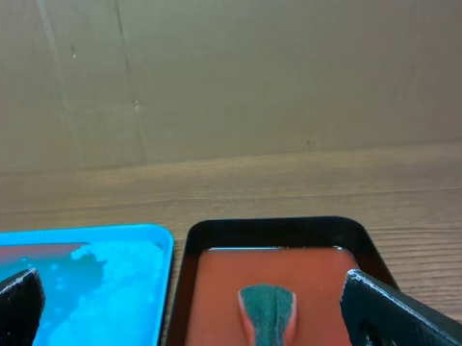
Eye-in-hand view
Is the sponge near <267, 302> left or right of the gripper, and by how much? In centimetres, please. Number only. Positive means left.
-6.5
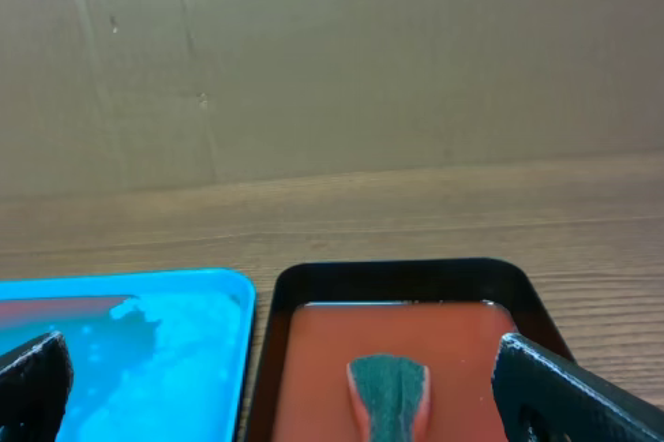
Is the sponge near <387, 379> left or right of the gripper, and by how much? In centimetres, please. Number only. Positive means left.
-6.5
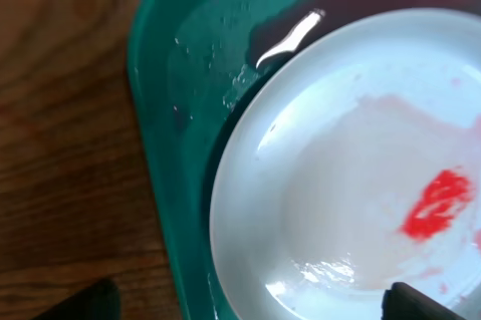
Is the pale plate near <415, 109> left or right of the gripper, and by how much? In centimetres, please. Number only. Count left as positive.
-8.4
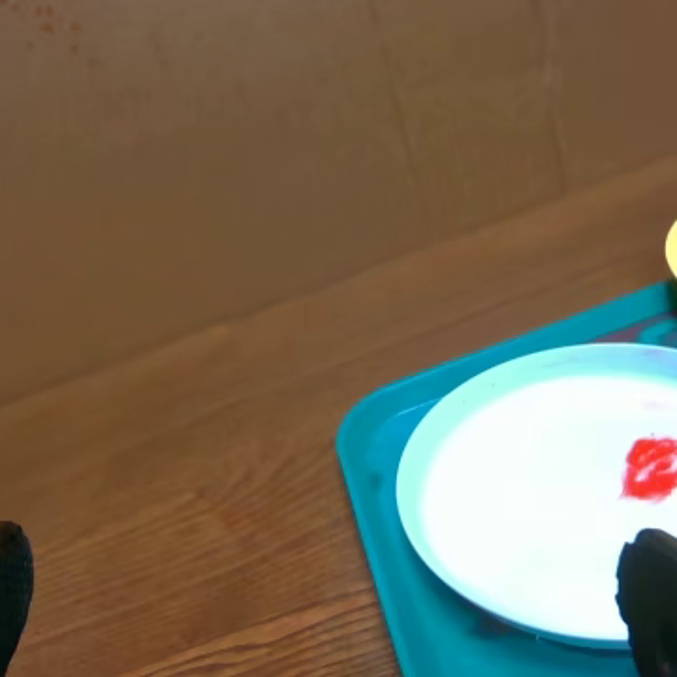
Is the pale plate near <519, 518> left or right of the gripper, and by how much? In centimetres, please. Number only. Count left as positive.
-9.2
